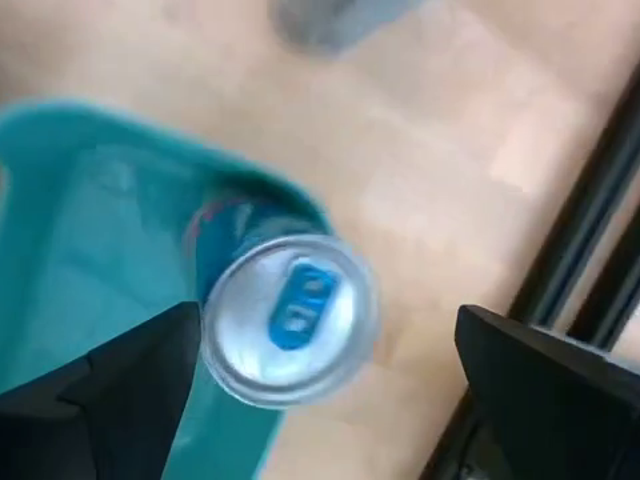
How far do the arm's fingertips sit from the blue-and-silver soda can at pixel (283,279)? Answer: 2.3 cm
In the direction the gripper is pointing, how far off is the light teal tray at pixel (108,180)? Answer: 13.0 cm
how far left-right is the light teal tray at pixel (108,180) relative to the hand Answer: 10.7 cm to the left
